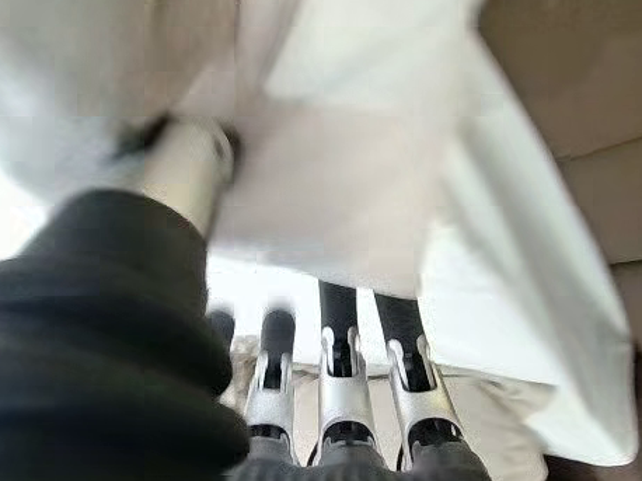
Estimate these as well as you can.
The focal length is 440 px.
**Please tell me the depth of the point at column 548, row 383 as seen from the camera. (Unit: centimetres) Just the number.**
52.9

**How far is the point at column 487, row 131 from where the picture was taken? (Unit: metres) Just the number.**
0.462

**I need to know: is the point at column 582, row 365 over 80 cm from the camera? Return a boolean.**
false

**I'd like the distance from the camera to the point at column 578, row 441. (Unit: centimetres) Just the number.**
57.6

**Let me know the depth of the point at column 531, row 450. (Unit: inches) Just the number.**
24.0

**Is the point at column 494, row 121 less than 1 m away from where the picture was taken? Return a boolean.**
true

